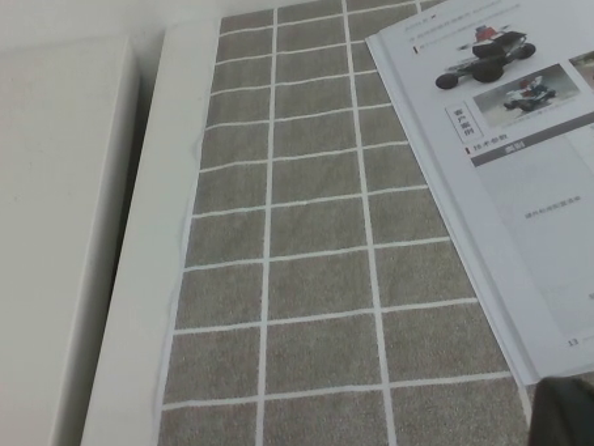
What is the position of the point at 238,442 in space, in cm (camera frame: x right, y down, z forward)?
(-2.3, 8.5, 30.5)

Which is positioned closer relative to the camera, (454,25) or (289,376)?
(289,376)

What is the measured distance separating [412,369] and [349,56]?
0.25 meters

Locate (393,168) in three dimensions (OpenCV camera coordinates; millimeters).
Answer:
(50, -29, 415)

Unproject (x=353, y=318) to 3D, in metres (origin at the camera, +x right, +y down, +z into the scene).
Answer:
(0.025, 0.041, 0.342)

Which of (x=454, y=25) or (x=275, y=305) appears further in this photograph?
(x=454, y=25)

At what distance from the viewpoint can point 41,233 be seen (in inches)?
16.83

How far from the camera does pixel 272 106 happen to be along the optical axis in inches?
18.86

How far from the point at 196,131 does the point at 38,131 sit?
0.368ft

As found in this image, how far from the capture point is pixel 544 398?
10.5 centimetres

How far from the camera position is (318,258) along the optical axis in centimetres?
37.3

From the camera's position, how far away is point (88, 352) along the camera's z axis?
0.37 meters

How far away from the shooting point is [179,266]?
386 mm

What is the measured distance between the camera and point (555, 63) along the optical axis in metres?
0.43

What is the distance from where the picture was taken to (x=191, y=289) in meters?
0.37

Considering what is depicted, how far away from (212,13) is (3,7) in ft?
0.48

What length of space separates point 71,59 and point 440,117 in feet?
0.94

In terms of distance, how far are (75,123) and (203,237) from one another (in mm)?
161

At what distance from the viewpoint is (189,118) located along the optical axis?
1.592 ft

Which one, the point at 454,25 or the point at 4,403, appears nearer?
the point at 4,403

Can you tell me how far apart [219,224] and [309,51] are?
16.9cm
